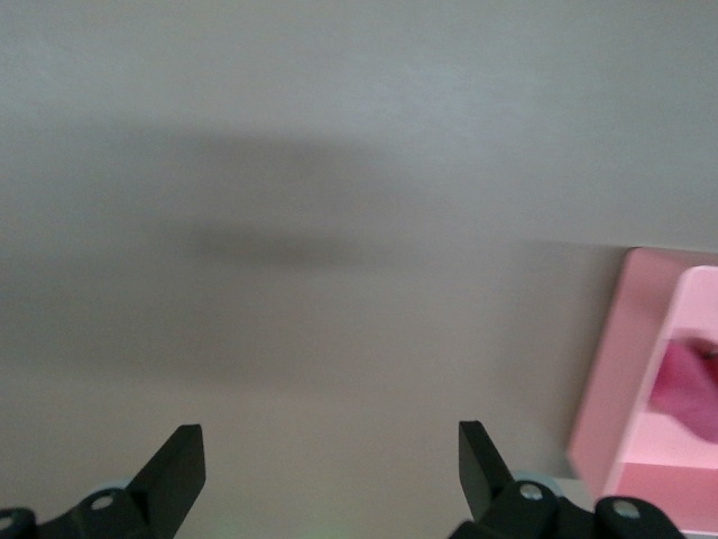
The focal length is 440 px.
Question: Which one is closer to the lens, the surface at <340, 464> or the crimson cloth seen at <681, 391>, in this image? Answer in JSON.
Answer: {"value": "crimson cloth seen at <681, 391>"}

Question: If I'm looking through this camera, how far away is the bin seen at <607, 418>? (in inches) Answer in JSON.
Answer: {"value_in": 20.0}

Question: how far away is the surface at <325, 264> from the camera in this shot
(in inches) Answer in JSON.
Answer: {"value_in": 19.4}

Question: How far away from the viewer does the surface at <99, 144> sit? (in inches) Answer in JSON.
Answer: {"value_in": 17.7}

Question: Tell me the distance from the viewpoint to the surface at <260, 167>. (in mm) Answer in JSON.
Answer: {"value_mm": 459}

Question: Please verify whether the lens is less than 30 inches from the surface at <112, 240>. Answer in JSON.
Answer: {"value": true}

